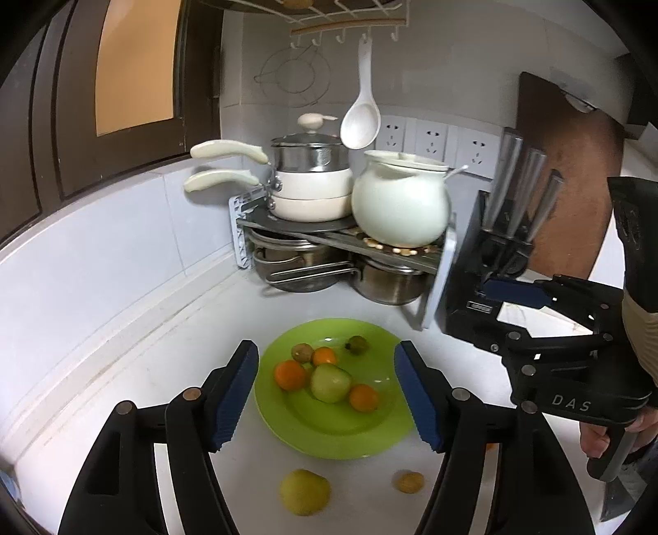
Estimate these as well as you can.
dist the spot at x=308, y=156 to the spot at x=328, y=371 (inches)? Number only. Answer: 12.8
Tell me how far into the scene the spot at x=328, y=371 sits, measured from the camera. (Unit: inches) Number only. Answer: 10.9
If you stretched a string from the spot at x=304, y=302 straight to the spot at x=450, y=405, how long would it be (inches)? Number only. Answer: 15.9
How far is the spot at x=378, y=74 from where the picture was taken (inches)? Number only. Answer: 15.1
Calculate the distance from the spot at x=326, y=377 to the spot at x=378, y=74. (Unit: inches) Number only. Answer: 21.8
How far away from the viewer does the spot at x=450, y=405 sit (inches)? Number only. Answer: 2.6
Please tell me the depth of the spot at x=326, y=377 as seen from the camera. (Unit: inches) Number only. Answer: 10.8
